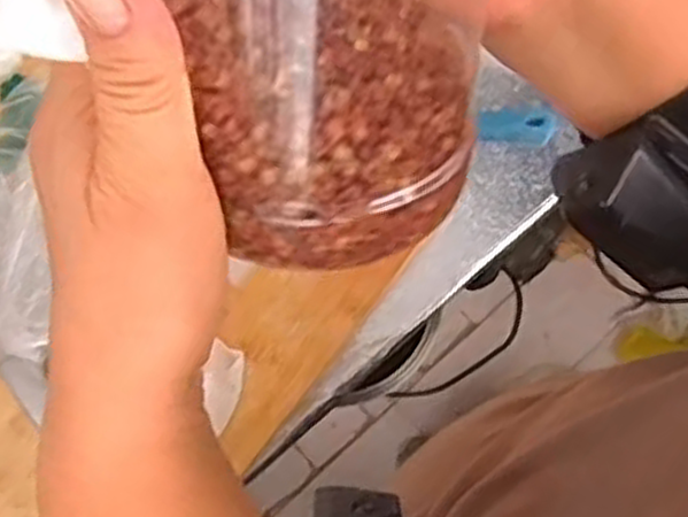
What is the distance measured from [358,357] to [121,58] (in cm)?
41.5

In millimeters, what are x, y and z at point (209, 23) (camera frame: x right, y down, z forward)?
(-38, -65, 250)

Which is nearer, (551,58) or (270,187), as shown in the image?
(270,187)

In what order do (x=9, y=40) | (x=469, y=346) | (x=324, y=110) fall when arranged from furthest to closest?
1. (x=469, y=346)
2. (x=324, y=110)
3. (x=9, y=40)

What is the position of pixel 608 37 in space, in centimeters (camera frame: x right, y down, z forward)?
(8.6, -7.2, 29.9)

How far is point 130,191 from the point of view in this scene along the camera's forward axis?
21.2cm

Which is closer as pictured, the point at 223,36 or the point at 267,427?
the point at 223,36

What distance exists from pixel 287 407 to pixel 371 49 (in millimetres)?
354

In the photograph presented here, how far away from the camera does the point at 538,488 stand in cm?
35.2

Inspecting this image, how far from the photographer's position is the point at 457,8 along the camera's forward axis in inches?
11.52

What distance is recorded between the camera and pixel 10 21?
8.02 inches

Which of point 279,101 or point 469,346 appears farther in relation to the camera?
point 469,346

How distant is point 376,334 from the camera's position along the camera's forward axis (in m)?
0.601

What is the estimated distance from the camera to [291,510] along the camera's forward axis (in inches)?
50.47

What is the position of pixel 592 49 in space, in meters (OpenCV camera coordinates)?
(0.082, -0.069, 0.304)

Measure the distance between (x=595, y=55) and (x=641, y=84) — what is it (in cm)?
1.9

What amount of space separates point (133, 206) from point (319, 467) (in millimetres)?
1153

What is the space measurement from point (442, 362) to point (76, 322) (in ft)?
3.985

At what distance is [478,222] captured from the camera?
63.2 centimetres

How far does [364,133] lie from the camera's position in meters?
0.236

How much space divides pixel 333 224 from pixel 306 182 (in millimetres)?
15

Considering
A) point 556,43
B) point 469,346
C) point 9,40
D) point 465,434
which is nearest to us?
point 9,40

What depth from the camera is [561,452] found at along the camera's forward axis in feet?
1.173
